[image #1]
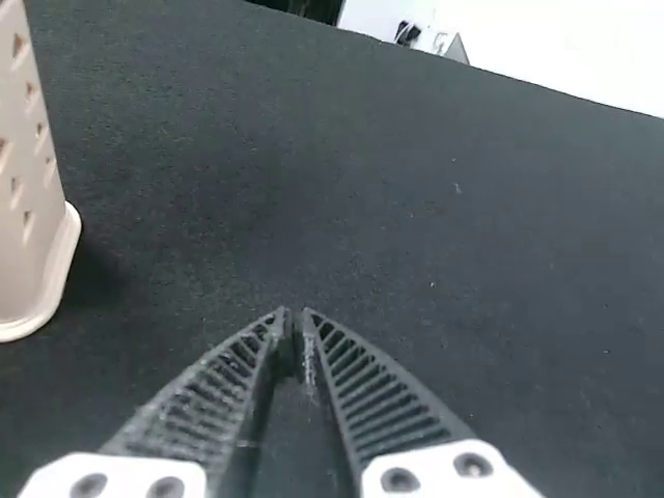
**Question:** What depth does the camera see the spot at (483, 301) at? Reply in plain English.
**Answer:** It's about 25.7 centimetres away.

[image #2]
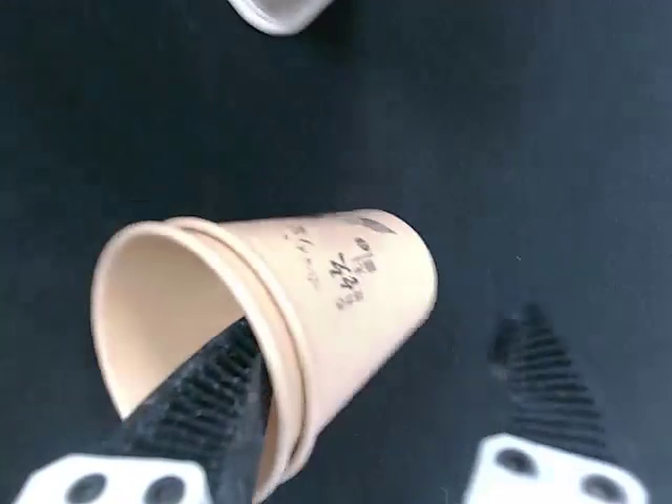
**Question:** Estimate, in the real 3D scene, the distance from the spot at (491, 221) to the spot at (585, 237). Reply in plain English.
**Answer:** Straight line: 5.3 centimetres.

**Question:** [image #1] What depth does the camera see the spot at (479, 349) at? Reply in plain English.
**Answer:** Somewhere near 23.7 centimetres.

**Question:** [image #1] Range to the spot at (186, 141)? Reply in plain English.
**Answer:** I'd estimate 27.5 centimetres.

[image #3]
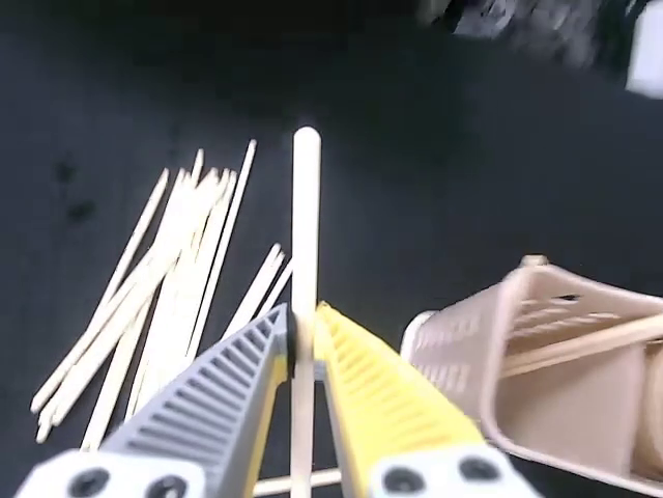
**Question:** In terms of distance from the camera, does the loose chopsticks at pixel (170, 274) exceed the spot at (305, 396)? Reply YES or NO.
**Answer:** YES

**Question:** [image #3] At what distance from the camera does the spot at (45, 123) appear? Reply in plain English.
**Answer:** 35.6 centimetres, roughly.

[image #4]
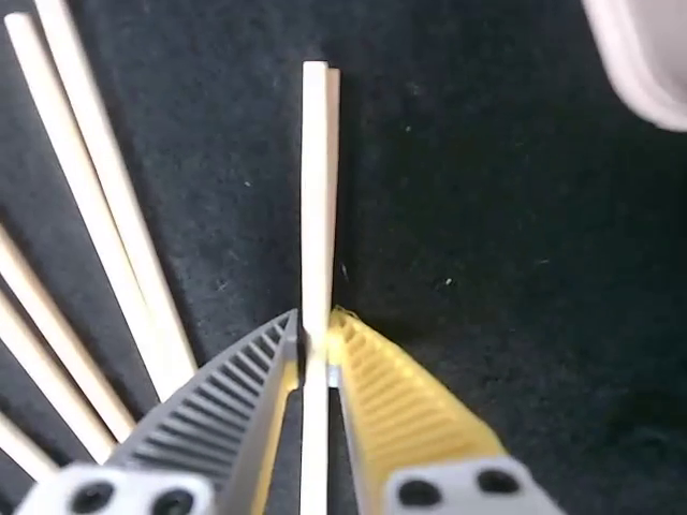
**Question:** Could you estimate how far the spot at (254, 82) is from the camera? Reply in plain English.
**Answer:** 10.8 centimetres, roughly.

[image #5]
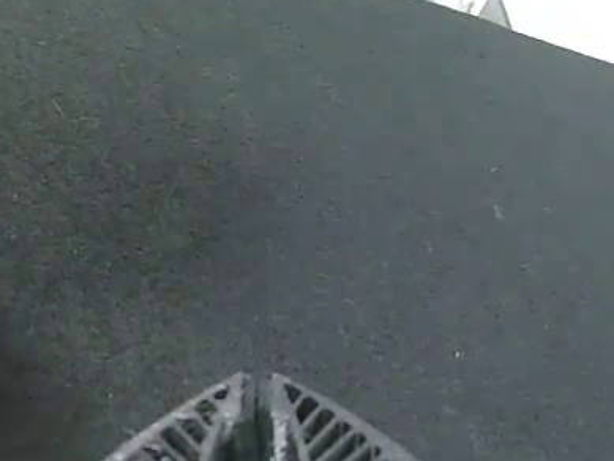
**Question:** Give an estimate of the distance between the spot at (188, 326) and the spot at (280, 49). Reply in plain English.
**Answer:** Roughly 17.6 centimetres.

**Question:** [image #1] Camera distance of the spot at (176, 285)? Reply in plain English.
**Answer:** Roughly 21.8 centimetres.

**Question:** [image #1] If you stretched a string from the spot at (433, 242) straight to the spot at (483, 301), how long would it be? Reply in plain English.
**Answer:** ~4.4 centimetres

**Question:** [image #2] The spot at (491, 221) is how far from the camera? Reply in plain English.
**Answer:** About 25.6 centimetres.

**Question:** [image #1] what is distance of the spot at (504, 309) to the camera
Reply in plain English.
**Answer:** It's roughly 25.7 centimetres from the lens.

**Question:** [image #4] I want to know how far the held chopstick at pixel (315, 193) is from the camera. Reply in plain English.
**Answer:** That's 11.5 centimetres.

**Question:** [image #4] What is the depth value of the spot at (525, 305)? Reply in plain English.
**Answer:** The spot at (525, 305) sits about 12.1 centimetres away.

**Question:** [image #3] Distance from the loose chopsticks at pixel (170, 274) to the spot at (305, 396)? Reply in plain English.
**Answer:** About 22.4 centimetres.

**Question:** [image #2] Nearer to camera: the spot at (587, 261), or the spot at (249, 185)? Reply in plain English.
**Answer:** The nearer one is the spot at (249, 185).

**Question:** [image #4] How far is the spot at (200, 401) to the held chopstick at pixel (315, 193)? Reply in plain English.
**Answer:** Around 5.2 centimetres, point to point.

